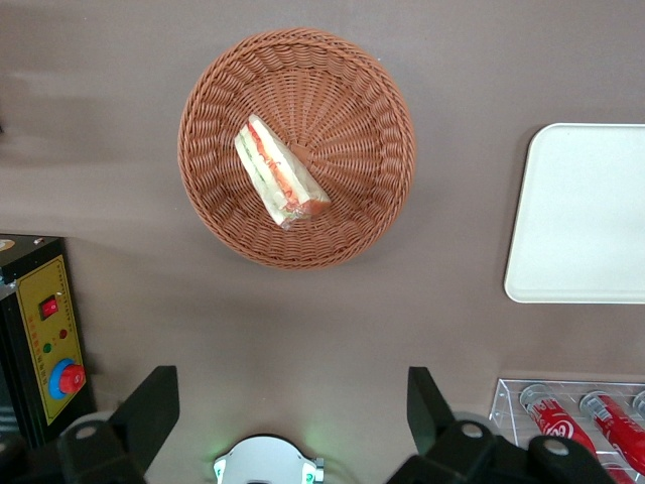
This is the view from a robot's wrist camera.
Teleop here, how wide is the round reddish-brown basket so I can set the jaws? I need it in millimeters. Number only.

291

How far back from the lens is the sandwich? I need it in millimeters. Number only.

445

